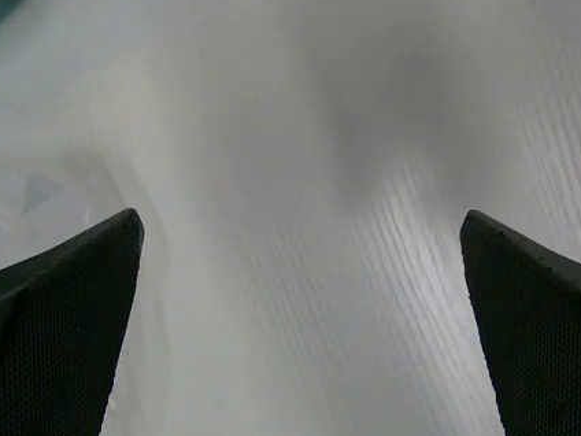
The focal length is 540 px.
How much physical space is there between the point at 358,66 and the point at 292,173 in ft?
0.228

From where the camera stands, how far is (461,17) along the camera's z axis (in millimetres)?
260

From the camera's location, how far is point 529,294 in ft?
0.335

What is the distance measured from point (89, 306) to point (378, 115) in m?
0.206

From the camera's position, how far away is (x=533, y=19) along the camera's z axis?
0.820 feet

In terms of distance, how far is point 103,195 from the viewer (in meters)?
0.347

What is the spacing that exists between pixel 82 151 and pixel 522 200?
10.52 inches

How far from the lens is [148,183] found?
0.335 m

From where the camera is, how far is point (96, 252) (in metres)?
0.115

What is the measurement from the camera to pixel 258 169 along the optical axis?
0.310 metres

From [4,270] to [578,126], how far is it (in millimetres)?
252

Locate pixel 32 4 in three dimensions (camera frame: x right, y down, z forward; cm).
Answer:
(-16.9, -14.0, 34.0)

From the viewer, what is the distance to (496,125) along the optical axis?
264mm

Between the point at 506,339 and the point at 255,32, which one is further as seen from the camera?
the point at 255,32

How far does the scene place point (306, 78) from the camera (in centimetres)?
29.2

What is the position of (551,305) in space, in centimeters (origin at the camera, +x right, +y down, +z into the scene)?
(4.6, 1.5, 9.3)

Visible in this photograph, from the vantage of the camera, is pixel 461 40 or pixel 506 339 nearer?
pixel 506 339

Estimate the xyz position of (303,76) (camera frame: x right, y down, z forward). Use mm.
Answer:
(8, -81, 292)

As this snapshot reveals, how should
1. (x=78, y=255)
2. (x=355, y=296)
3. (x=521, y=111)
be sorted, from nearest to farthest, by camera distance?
(x=78, y=255) → (x=521, y=111) → (x=355, y=296)

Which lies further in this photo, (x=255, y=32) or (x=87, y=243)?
(x=255, y=32)

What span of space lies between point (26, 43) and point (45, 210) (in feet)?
0.368

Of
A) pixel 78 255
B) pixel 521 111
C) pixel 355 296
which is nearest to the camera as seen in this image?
pixel 78 255

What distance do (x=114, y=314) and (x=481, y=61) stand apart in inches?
8.59
